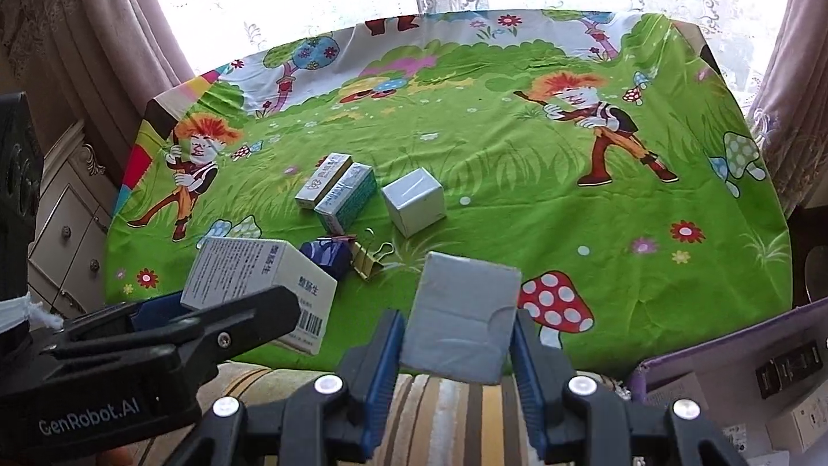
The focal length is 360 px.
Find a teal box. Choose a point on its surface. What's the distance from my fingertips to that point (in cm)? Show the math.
Where the fingertips would meet: pixel (460, 322), depth ≈ 12.9 cm
Teal box: pixel (345, 197), depth ≈ 32.2 cm
Forward = object depth − fingertip depth = 32.2 − 12.9 = 19.3 cm
Right of the fingertips ≈ -10.7 cm
Down from the fingertips ≈ -6.2 cm
Total distance = √(forward² + right² + down²) = √(19.3² + (-10.7)² + (-6.2)²) = 22.9 cm
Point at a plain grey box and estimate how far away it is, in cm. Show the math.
Location: (461, 316)
Edges: (449, 379), (473, 259)
Size in pixels = √((473 − 449)² + (379 − 259)²) = 122 px
Actual size ≈ 4.0 cm
Distance from the camera = focal length × actual size ÷ size in pixels = 360 × 4.0 ÷ 122 = 11.8 cm
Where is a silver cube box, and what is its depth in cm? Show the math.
Location: (414, 200)
Edges: (402, 177), (429, 226)
Size in pixels = √((429 − 402)² + (226 − 177)²) = 56 px
Actual size ≈ 5.0 cm
Distance from the camera = focal length × actual size ÷ size in pixels = 360 × 5.0 ÷ 56 = 32.1 cm
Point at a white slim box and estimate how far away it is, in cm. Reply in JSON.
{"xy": [322, 180], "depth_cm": 36.9}
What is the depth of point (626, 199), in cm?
31.7
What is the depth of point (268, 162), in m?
0.444
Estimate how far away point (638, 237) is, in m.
0.286
